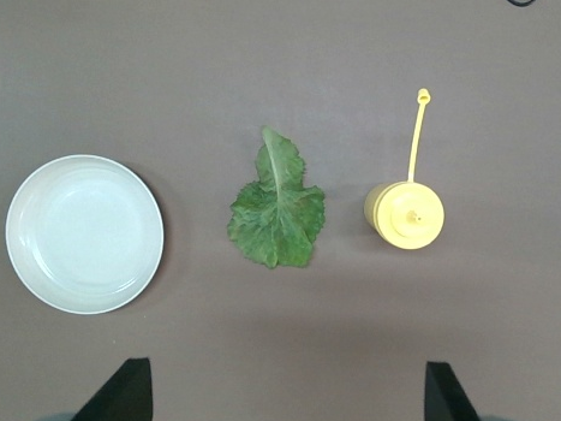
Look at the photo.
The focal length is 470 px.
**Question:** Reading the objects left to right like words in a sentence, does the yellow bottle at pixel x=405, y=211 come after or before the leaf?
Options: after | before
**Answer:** after

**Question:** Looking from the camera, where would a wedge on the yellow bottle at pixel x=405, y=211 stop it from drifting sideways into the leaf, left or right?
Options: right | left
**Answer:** left

